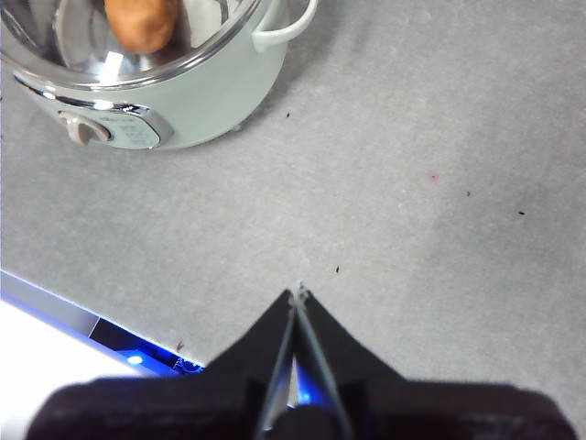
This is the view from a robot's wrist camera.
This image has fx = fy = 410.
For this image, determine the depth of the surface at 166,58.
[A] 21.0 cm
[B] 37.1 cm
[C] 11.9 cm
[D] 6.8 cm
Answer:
B
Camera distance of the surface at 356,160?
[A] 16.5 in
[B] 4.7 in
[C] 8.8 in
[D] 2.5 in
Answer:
A
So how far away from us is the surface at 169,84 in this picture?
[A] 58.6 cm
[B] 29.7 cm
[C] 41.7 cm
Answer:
B
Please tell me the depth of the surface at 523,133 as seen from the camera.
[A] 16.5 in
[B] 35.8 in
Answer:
A
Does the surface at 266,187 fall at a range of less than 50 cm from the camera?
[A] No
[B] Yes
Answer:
B
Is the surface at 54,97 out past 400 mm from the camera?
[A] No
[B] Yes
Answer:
A
